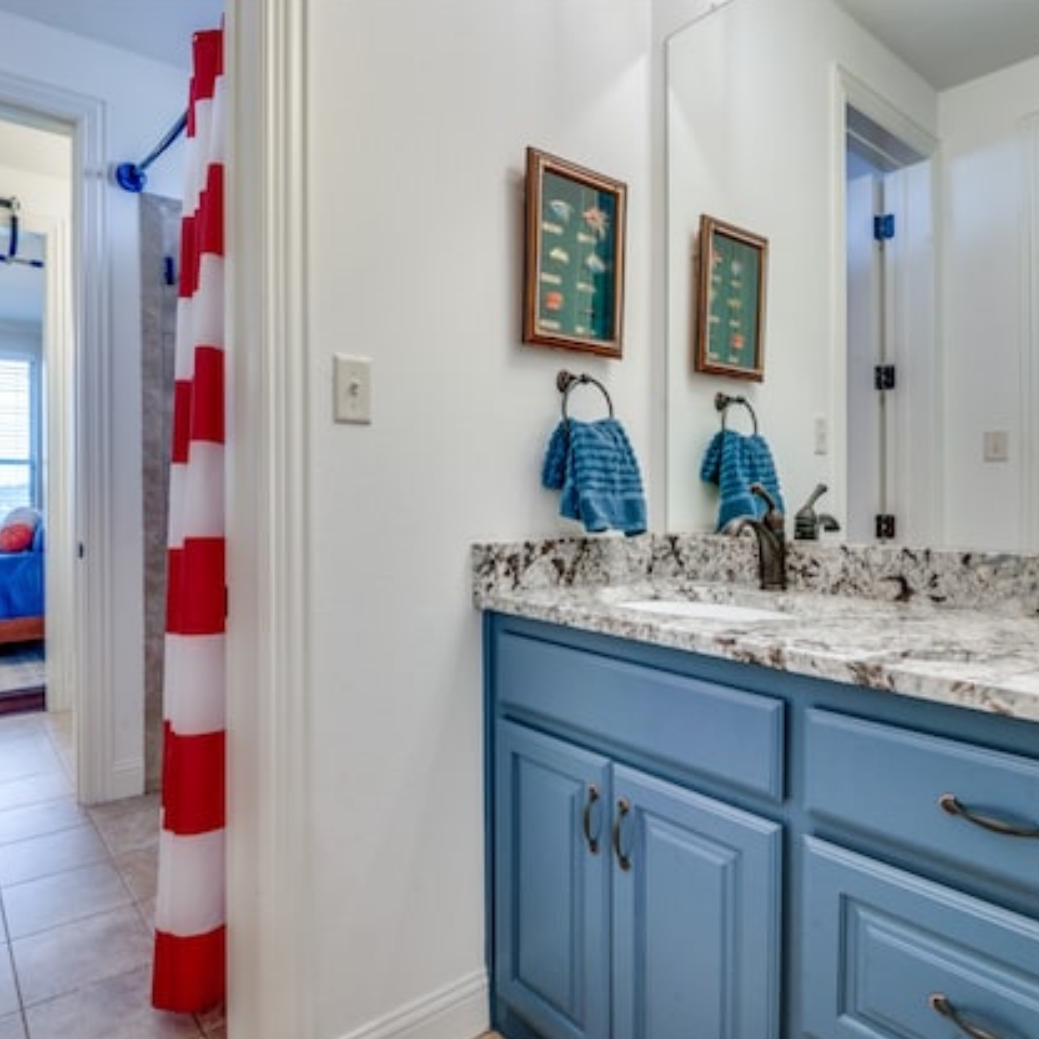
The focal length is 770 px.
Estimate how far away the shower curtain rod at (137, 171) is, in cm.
264.5
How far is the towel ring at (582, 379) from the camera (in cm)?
161.6
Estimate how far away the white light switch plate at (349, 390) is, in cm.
129.2
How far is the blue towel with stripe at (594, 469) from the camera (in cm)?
155.3
